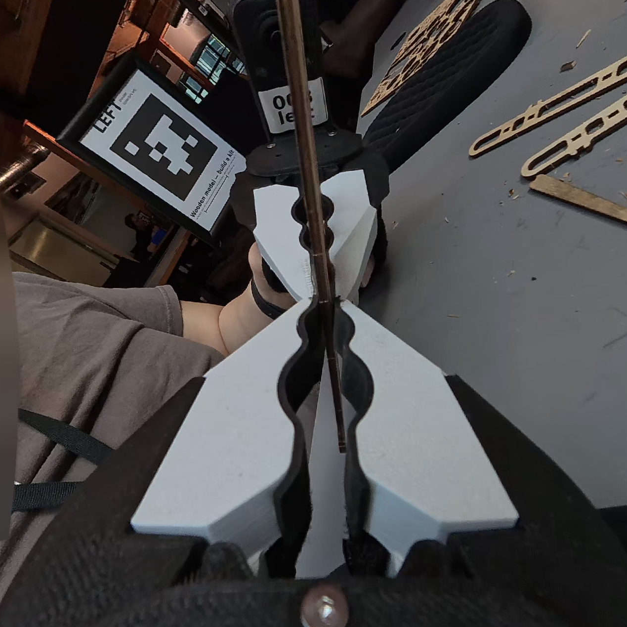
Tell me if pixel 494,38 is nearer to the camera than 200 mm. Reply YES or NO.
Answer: NO
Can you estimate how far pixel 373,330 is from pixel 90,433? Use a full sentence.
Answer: The segment joining pixel 90,433 and pixel 373,330 has a length of 275 mm.
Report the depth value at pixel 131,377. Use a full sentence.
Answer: Relative to the camera, pixel 131,377 sits at a depth of 339 mm.
